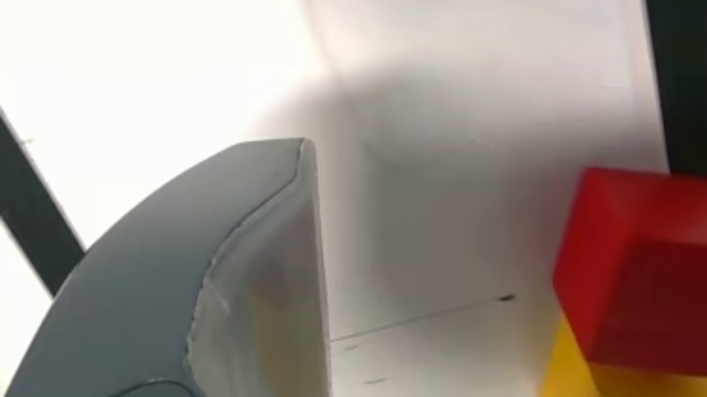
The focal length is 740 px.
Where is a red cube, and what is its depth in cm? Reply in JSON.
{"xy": [670, 268], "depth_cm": 17.3}
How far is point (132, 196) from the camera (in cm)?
21.7
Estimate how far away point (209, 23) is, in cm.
19.0
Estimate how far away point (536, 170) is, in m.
0.207
